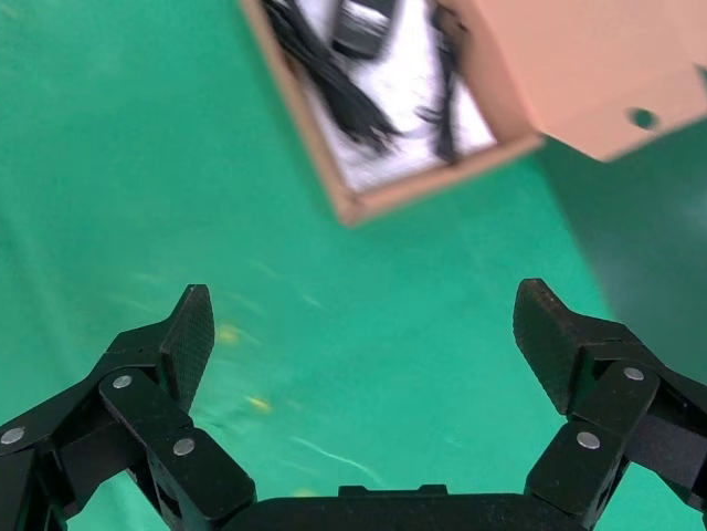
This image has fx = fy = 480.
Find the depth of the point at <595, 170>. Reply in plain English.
The point at <595, 170> has a depth from the camera of 0.485 m.
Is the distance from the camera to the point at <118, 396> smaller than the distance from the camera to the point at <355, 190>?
yes
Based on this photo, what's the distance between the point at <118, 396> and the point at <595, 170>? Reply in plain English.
Taking depth into account, the point at <118, 396> and the point at <595, 170> are 0.500 m apart.
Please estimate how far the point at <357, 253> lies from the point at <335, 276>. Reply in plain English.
The estimated distance from the point at <335, 276> to the point at <357, 253> is 0.027 m.
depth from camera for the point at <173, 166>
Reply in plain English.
The image puts the point at <173, 166> at a depth of 0.373 m.
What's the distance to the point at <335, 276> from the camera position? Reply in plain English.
The distance from the camera to the point at <335, 276> comes out to 0.395 m.
